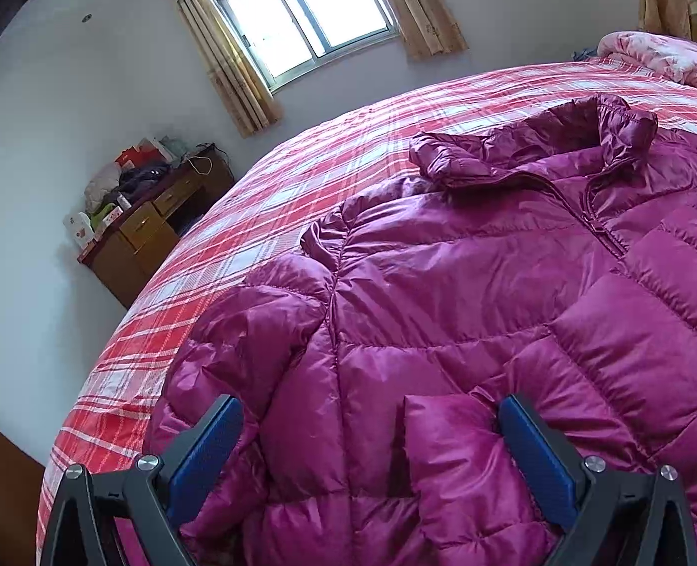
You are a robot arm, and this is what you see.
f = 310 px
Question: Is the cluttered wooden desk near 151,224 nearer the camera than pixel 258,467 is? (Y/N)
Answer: N.

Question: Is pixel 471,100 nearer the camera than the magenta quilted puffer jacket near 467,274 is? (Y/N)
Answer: N.

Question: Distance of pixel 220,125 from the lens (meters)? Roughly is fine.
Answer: About 1.98 meters.

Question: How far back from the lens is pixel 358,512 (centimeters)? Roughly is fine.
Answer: About 8 centimeters.

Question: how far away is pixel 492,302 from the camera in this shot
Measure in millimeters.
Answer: About 128 millimeters.

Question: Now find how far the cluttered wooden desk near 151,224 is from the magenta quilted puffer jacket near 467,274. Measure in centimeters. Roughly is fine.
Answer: About 182 centimeters.

